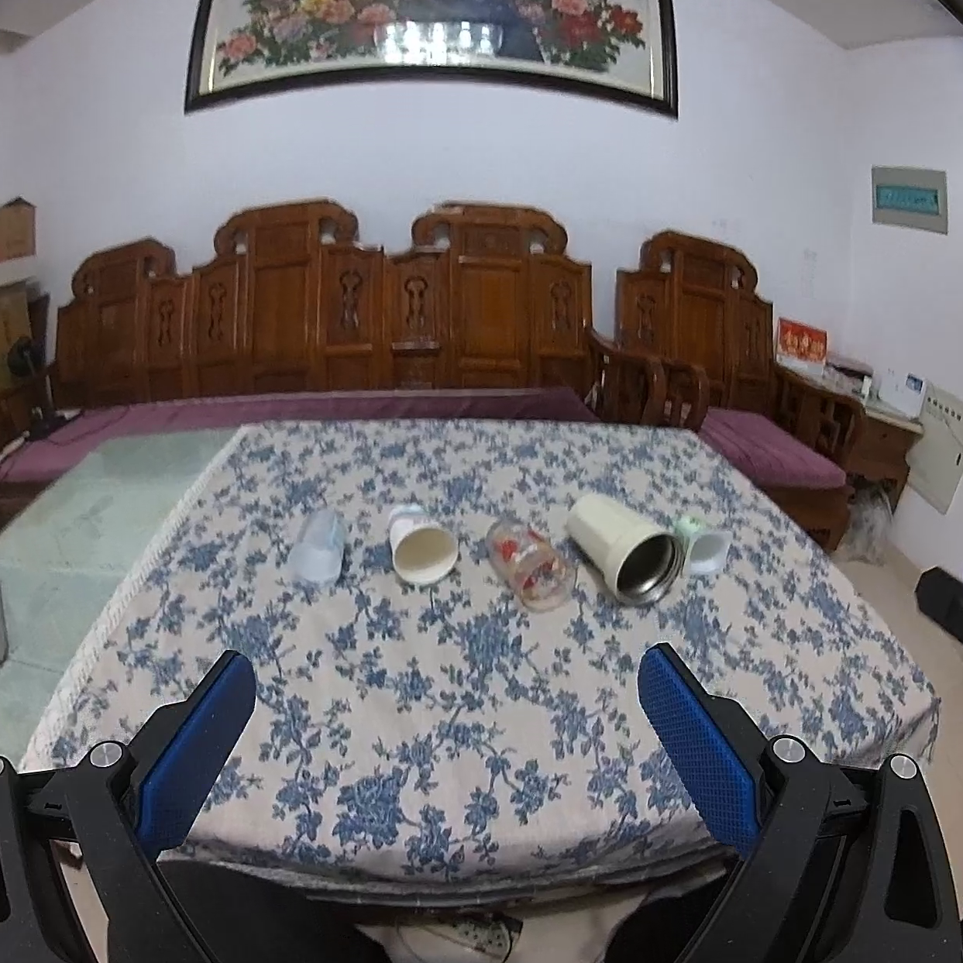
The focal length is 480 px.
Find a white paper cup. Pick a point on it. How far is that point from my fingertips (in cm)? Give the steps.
Where the fingertips would meet: pixel (447, 640), depth ≈ 13.1 cm
White paper cup: pixel (425, 548), depth ≈ 50.9 cm
Forward = object depth - fingertip depth = 50.9 - 13.1 = 37.8 cm
Right of the fingertips ≈ -2.4 cm
Down from the fingertips ≈ -0.2 cm
Total distance = √(forward² + right² + down²) = √(37.8² + (-2.4)² + (-0.2)²) = 37.9 cm
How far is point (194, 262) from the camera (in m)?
1.401
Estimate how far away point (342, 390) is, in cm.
152.0
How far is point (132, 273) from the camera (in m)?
1.354
